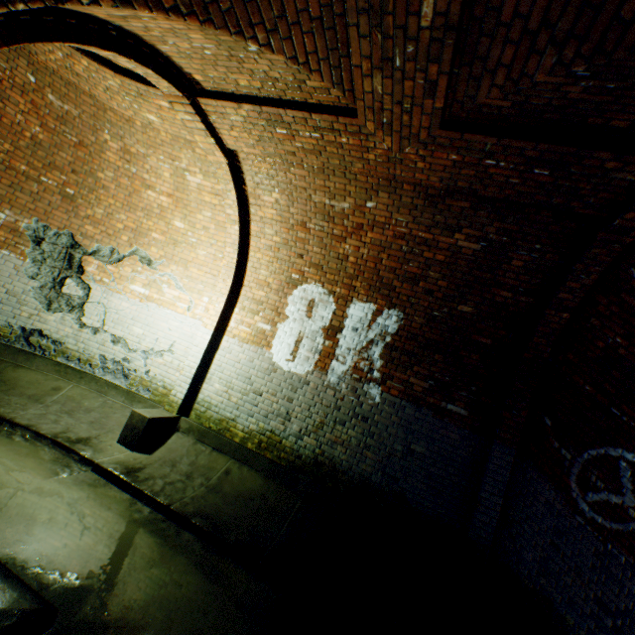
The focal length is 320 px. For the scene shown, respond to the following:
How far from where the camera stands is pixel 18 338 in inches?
227

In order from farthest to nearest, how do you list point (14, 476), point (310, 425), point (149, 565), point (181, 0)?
point (310, 425) > point (14, 476) > point (149, 565) > point (181, 0)

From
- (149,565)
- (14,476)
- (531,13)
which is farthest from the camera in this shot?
(14,476)

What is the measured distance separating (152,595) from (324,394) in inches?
124

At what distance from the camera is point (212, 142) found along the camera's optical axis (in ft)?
14.2

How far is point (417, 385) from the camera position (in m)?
4.93

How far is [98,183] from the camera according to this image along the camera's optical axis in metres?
5.86

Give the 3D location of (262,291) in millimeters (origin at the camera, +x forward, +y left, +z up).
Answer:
(5828, 1011, 483)

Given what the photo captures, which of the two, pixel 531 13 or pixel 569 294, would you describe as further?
pixel 569 294

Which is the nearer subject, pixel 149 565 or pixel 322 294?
pixel 149 565

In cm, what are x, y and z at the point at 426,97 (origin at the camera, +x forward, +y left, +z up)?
(275, -94, 191)

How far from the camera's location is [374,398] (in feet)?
16.5

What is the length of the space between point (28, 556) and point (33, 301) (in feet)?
16.1

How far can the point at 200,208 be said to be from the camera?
5816 millimetres

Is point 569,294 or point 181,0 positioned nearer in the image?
point 181,0

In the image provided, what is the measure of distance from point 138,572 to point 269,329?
3.60 meters

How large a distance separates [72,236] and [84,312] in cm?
145

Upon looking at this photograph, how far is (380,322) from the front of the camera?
518 centimetres

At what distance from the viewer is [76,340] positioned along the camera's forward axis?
6023mm

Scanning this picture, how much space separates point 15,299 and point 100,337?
1.54 meters

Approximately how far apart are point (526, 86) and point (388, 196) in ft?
6.63

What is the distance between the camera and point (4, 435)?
4.18 metres

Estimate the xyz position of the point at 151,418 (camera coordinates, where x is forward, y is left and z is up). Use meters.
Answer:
(4.85, 2.54, -1.54)
